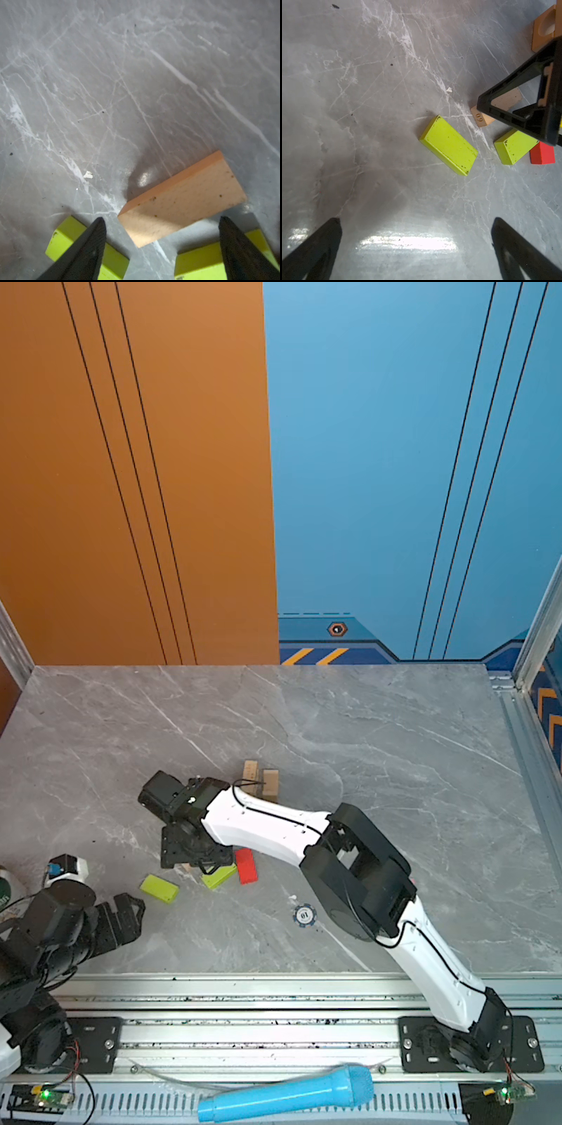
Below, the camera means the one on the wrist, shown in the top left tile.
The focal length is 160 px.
Figure out the distance from the fingertips to the plain tan block located at (183, 198). In m, please. A rough figure will do. Leave out the unit.
0.02
